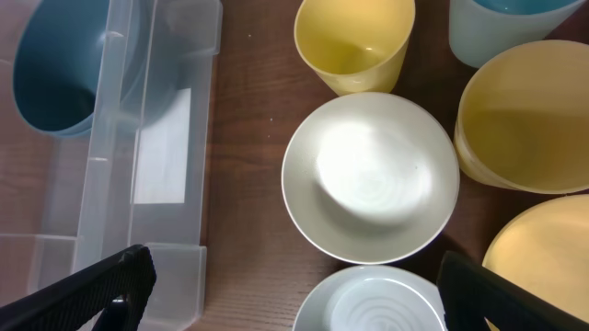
(1) What left/right and up/down correction puts the yellow cup @ (352, 32) dead ahead of the jaws?
Solution: 0.049 m to the right, then 0.068 m up.
(2) How much further along its pointing direction must the tool tip go to reach the level of the yellow cup @ (352, 32)?
Solution: 0.196 m.
(3) Work out how far the yellow bowl @ (537, 256) is from the camera's viewpoint.
Solution: 0.200 m.
(4) Along the gripper's pointing direction, how far is the fingertip plane from the white bowl @ (371, 177)?
Solution: 0.148 m.
(5) Looking at the image, how far left or right of the fingertips is the white bowl @ (371, 177)?
Solution: 0.064 m to the right.
(6) The yellow bowl @ (537, 256): left or right of the hand?
Solution: Right.
